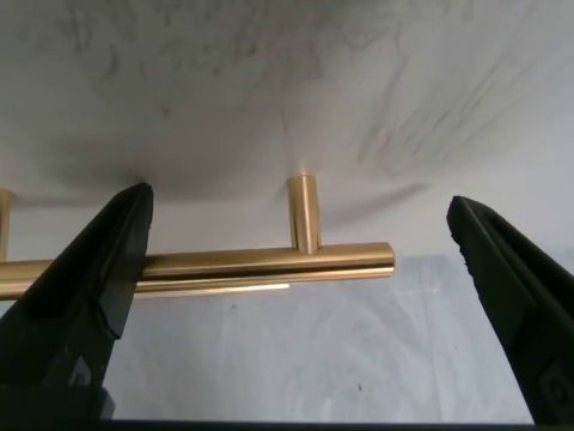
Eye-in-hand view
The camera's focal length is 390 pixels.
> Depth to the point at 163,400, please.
It's roughly 17.0 inches from the lens.
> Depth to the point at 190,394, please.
It's roughly 17.2 inches from the lens.
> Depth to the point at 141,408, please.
It's roughly 16.9 inches from the lens.
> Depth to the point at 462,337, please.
It's roughly 19.3 inches from the lens.
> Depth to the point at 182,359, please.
It's roughly 17.4 inches from the lens.
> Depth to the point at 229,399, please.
It's roughly 17.4 inches from the lens.
